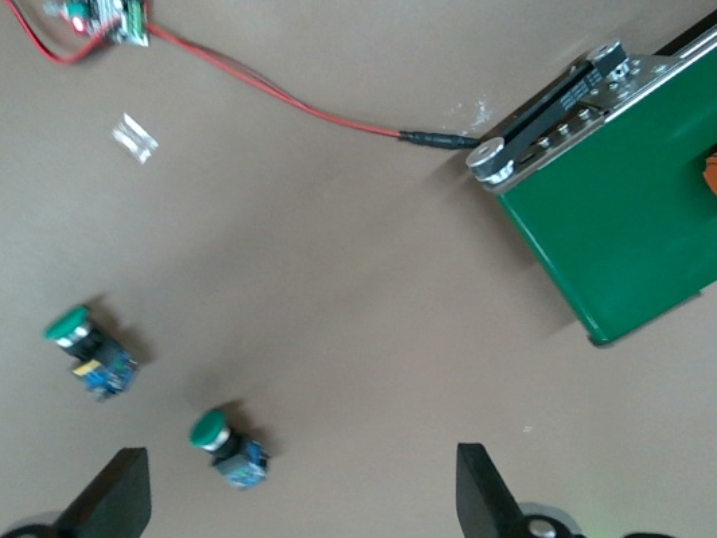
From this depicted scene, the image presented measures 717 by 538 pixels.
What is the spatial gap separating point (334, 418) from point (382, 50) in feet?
1.078

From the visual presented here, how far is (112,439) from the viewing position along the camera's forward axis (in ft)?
1.640

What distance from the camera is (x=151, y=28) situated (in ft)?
1.140

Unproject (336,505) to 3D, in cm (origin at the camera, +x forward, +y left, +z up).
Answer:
(54.7, 2.3, -24.7)

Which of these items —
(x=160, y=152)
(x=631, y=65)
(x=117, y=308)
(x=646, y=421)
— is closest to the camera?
(x=631, y=65)

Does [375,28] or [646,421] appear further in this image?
[646,421]

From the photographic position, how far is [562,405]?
1.649 feet

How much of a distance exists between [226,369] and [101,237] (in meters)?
0.157

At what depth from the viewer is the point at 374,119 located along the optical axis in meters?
0.382

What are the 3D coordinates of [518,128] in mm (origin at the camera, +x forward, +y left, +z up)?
(344, -105, 93)

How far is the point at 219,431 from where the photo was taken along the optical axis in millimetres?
468

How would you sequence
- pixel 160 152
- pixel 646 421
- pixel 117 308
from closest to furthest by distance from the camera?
pixel 160 152, pixel 117 308, pixel 646 421

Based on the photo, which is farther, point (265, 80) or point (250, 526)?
point (250, 526)

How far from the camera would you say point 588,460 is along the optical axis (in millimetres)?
534

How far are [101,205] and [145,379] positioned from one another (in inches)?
6.64

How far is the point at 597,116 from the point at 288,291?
0.862 feet

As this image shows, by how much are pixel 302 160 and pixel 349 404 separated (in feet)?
0.768

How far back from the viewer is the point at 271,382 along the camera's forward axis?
479 mm

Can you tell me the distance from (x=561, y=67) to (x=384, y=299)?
0.222m

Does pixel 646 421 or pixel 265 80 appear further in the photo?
pixel 646 421

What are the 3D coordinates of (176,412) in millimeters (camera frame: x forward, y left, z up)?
(489, 173, -136)

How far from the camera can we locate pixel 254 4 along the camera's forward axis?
346 millimetres

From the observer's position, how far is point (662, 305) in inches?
14.90
